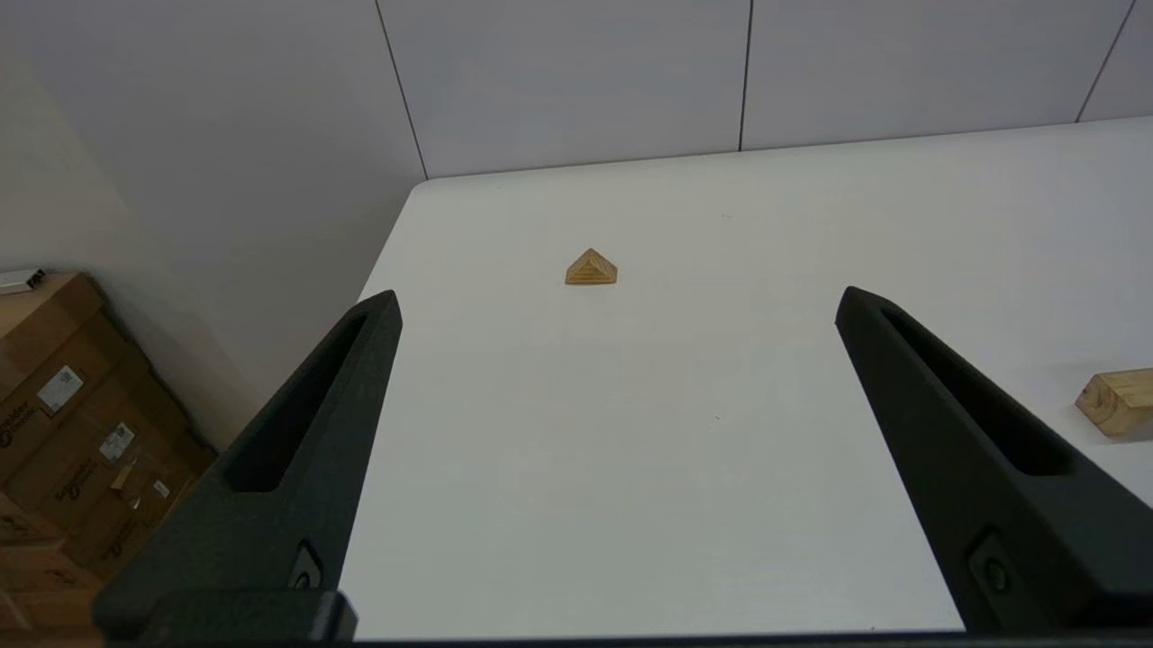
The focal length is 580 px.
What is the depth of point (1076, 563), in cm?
6.1
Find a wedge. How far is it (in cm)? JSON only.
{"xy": [591, 268], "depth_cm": 53.7}
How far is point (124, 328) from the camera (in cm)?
99.2
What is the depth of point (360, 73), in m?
0.67
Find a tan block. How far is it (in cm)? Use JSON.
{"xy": [1117, 402], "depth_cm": 35.5}
